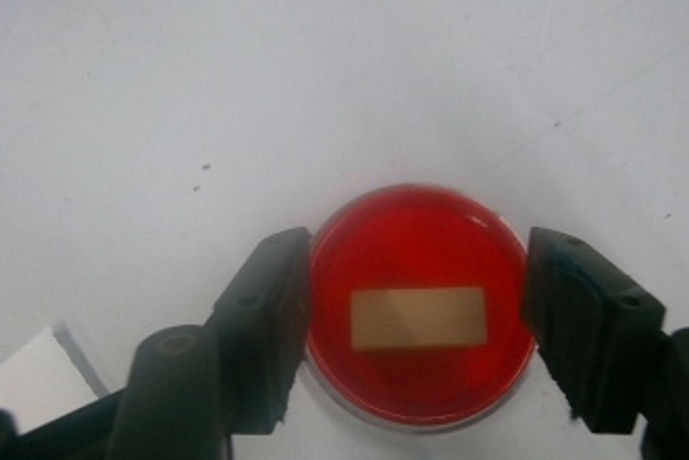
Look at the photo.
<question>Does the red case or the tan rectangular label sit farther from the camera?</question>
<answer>red case</answer>
